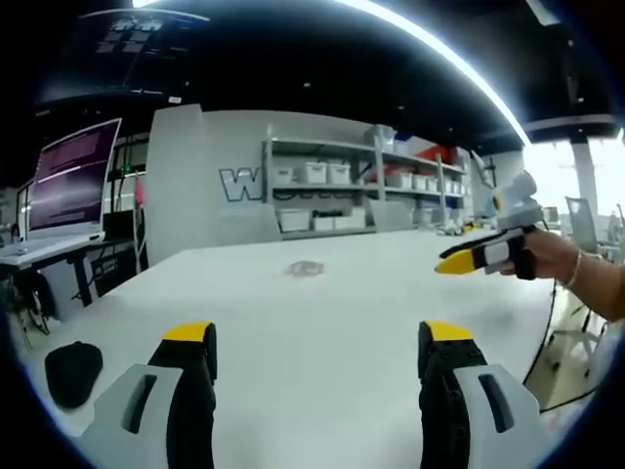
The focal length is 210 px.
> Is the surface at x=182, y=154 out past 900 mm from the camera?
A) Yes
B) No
A)
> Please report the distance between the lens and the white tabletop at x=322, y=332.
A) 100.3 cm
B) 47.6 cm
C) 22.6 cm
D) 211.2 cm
C)
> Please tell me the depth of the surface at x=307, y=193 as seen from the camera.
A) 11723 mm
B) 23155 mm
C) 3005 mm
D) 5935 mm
C)
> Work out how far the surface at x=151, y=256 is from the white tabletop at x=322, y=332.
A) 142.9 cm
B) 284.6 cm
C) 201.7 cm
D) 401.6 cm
B)
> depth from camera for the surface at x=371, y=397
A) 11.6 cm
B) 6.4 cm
A)
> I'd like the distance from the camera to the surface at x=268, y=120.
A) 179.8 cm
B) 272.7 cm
B)
